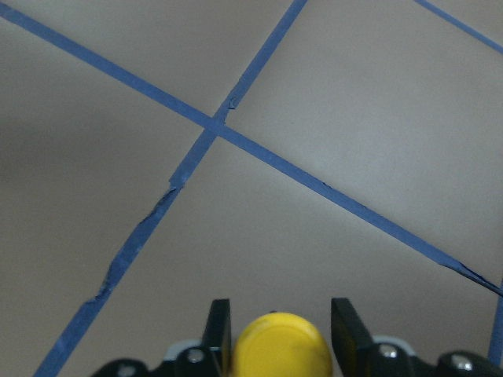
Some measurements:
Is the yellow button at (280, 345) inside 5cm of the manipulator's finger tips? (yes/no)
Yes.
